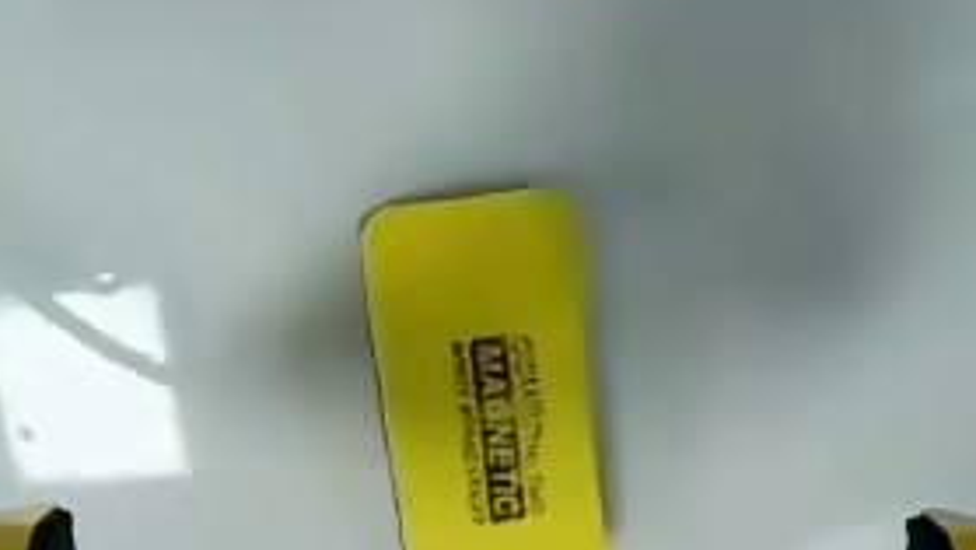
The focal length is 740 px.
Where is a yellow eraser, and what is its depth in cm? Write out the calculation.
Position in the image: (477, 278)
Endpoints: (385, 426), (593, 400)
Size in pixels = sqrt((593 - 385)^2 + (426 - 400)^2) = 210 px
Actual size: about 4.8 cm
Depth = focal length * actual size / size in pixels = 740 * 4.8 / 210 = 16.9 cm
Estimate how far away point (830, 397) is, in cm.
20.9
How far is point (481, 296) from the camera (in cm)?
16.3
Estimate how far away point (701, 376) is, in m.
0.201
